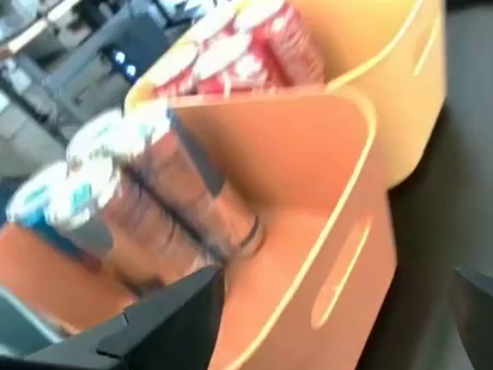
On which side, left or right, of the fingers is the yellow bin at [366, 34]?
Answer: right
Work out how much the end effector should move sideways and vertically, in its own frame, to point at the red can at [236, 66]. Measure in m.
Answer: left: 0.062 and up: 0.064
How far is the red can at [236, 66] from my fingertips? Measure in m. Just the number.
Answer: 0.239
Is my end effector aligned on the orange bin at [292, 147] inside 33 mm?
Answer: yes
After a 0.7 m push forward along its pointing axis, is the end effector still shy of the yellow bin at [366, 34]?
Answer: no
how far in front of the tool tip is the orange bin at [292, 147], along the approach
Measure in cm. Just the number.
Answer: 17.2
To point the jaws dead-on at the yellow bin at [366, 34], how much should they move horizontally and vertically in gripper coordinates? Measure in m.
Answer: right: 0.052 and up: 0.097
